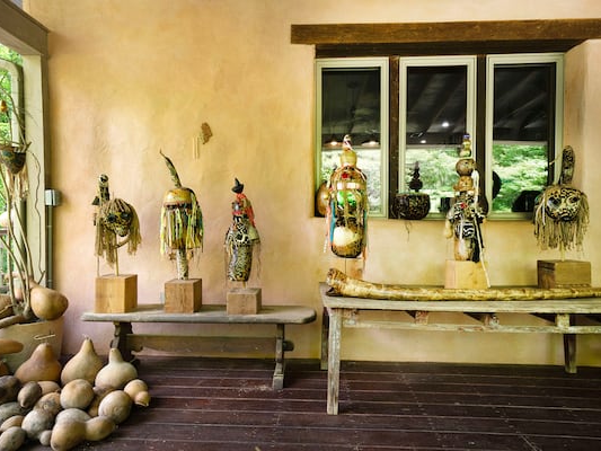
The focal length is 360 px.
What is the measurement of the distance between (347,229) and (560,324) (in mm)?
1375

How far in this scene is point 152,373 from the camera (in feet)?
8.96

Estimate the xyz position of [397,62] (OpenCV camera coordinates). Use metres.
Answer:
(0.85, -1.43, 3.15)

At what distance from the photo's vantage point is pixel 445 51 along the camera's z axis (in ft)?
10.2

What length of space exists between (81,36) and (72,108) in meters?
0.62

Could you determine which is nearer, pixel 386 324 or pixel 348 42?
pixel 386 324

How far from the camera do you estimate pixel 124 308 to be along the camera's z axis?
261cm

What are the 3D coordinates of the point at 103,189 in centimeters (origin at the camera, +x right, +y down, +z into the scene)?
(-149, -27, 269)

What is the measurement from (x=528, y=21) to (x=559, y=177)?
128 centimetres

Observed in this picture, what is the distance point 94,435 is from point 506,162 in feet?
11.6

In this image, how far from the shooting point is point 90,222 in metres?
3.12

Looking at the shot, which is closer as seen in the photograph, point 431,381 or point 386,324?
point 386,324

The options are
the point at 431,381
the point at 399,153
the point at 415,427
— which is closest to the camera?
the point at 415,427

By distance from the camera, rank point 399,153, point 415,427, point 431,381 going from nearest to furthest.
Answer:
1. point 415,427
2. point 431,381
3. point 399,153

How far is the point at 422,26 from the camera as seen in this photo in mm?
2949

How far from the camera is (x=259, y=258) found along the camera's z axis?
299cm

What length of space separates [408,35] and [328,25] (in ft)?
2.18

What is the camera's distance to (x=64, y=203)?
310 centimetres

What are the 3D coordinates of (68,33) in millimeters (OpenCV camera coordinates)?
(-1997, -1652, 3062)

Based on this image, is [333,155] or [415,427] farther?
[333,155]

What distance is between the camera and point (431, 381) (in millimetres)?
2641

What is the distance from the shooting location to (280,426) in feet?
6.62

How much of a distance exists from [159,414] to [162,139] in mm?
2122
